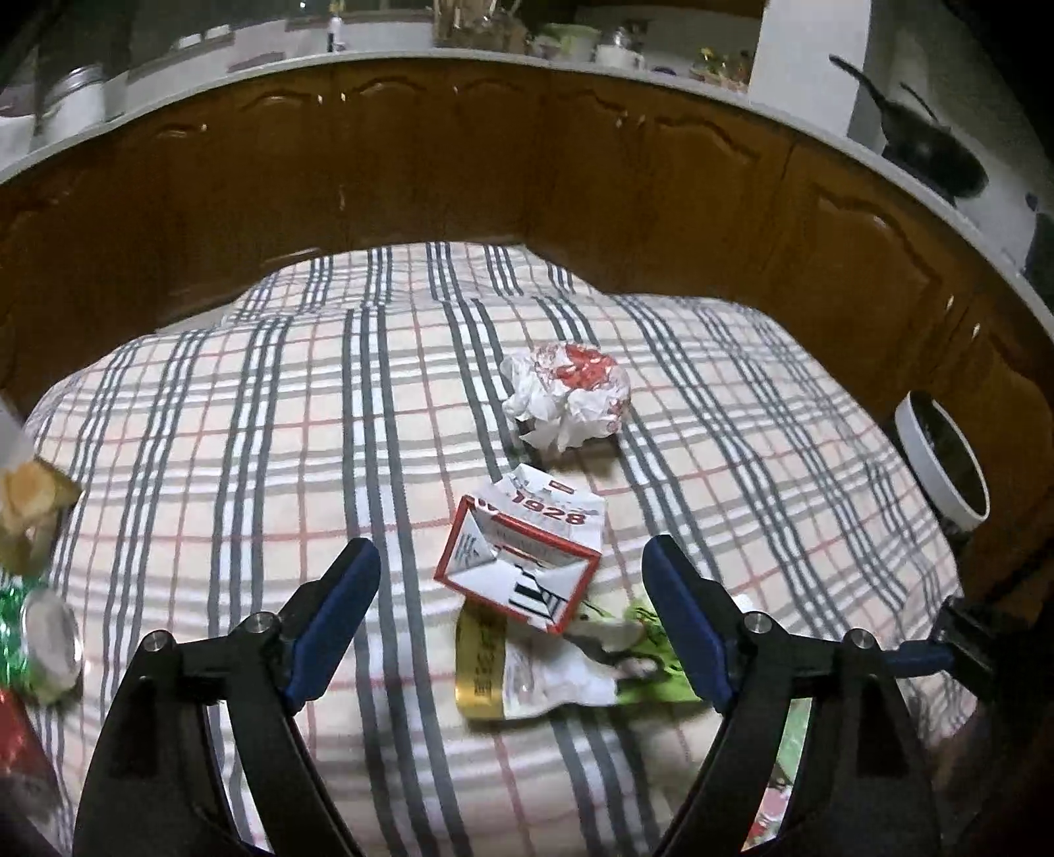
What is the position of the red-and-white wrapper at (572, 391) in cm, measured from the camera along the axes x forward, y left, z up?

(20.6, -3.3, 2.2)

